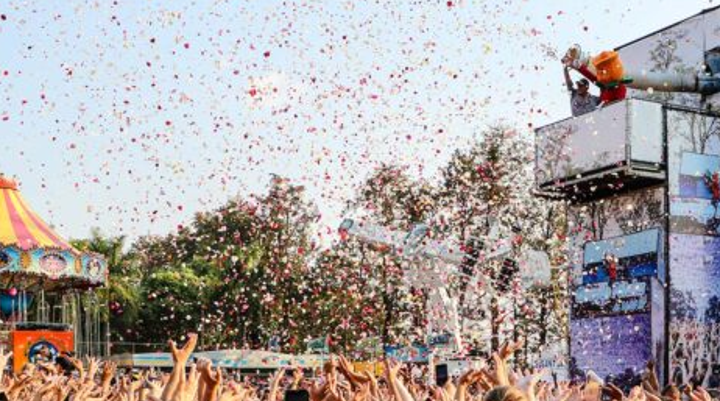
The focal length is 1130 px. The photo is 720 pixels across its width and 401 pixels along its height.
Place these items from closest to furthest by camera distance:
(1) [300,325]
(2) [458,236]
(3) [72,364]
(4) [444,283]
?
1. (3) [72,364]
2. (4) [444,283]
3. (2) [458,236]
4. (1) [300,325]

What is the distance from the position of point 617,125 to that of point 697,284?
437cm

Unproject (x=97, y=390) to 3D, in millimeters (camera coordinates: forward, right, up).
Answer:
(9462, -2197, -1593)

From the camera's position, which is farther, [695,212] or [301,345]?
[301,345]

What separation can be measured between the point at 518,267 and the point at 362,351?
28.4ft

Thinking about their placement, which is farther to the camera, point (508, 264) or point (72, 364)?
point (508, 264)

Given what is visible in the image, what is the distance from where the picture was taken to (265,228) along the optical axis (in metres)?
49.2

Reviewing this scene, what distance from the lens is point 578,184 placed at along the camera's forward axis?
96.6 feet

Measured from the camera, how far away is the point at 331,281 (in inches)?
1597

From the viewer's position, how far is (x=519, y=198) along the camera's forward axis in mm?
36305

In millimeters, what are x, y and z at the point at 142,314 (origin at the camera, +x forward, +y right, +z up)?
(58116, -11147, -5850)

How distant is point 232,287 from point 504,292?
25.6 meters

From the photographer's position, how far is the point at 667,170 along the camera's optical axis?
1085 inches

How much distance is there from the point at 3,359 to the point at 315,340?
32.8 m

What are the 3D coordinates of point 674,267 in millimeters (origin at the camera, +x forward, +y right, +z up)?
(27198, 7640, -1628)

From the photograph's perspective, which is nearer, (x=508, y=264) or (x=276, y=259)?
(x=508, y=264)

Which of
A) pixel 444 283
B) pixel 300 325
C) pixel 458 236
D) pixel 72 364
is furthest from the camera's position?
pixel 300 325

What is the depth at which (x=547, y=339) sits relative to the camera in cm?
3685

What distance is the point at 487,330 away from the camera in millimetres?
29272

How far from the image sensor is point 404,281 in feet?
94.5

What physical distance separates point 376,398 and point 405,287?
2232 cm

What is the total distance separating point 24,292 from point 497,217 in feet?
60.3

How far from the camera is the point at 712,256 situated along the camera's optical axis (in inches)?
1092
